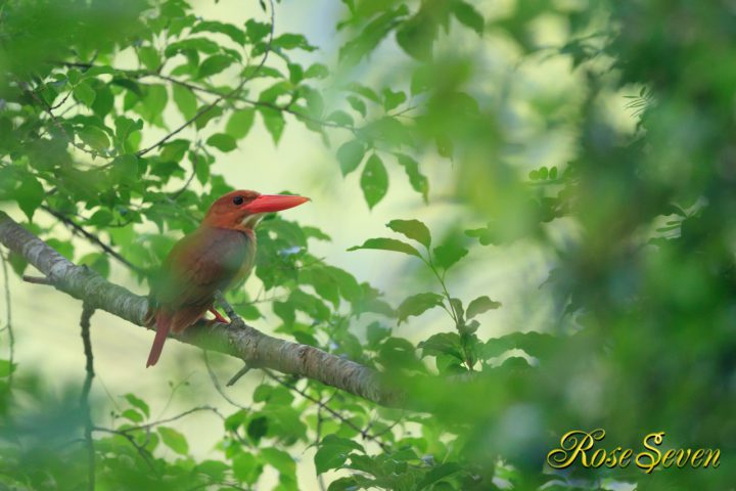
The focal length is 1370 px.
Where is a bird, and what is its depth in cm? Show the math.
Location: (210, 262)
Edges: (146, 366), (265, 194)
Span in pixels = sqrt((265 - 146)^2 + (366 - 194)^2) = 209 px
Real span ≈ 22.3 cm
Distance from the camera = focal length * real span / span in pixels = 1370 * 22.3 / 209 = 146.2 cm
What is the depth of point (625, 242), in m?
0.775
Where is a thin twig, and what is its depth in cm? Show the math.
Location: (328, 409)
Edges: (262, 368), (388, 447)
Span in pixels = sqrt((388 - 262)^2 + (447 - 368)^2) = 149 px
Real span ≈ 15.6 cm
Distance from the camera = focal length * real span / span in pixels = 1370 * 15.6 / 149 = 143.4 cm
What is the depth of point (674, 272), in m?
0.777
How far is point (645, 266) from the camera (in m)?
0.776
